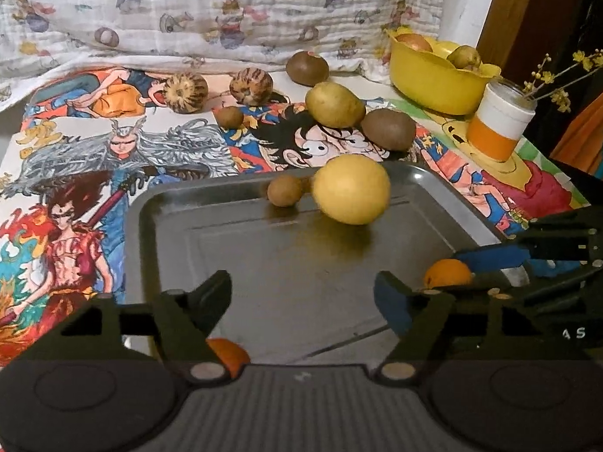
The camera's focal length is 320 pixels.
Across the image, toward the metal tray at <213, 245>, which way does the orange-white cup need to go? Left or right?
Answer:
Left.
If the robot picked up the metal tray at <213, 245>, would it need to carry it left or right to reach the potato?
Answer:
Right.
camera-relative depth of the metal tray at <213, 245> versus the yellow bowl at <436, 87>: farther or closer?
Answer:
Closer.
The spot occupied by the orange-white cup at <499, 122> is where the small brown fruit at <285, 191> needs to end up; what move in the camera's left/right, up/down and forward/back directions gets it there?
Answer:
Right by 28.7 centimeters; up by 9.9 centimeters; forward by 12.0 centimeters.
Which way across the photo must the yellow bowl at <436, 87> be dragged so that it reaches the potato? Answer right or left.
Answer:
Left.
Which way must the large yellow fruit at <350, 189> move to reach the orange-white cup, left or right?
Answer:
Right.
